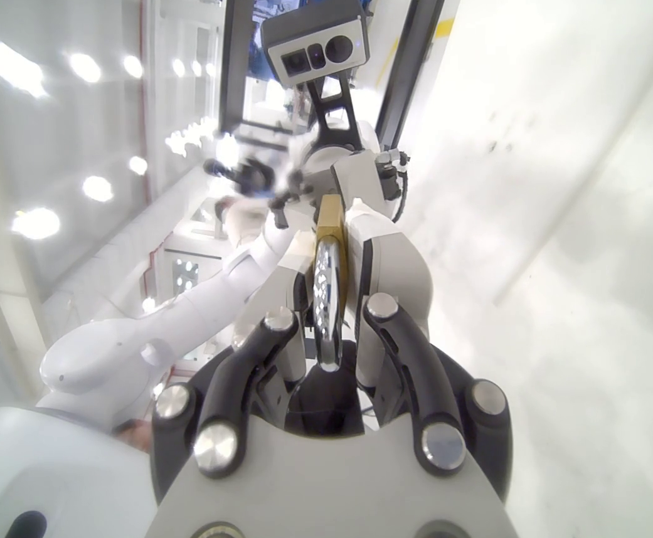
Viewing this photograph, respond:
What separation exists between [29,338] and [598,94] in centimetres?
542.0

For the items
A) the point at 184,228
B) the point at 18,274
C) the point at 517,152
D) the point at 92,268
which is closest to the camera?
the point at 517,152

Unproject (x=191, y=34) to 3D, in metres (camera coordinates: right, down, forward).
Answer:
(-2.126, -3.628, 4.322)

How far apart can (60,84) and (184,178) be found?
2.49 metres

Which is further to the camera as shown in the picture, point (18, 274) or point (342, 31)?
point (18, 274)

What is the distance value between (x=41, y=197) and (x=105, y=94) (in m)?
1.61

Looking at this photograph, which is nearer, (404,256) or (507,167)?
(404,256)

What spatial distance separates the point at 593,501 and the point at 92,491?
361mm

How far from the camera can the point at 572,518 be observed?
168 mm

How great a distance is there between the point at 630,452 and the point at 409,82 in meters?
1.44

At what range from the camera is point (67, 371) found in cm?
34.2

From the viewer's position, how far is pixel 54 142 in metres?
3.49

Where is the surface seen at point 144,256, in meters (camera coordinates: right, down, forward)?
(-3.086, -0.205, 5.154)

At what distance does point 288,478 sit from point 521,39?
0.37 m

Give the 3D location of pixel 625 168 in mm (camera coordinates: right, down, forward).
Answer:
(177, -59, 157)

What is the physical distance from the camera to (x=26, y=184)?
3.33m

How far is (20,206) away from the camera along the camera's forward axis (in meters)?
3.35

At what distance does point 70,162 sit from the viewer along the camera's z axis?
12.370 ft

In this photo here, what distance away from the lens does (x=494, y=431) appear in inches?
2.60

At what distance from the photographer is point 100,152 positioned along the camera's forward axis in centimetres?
413.5

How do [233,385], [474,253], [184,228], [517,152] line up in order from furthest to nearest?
[184,228], [474,253], [517,152], [233,385]

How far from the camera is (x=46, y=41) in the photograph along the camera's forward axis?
2.99 m

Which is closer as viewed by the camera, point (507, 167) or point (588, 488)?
point (588, 488)
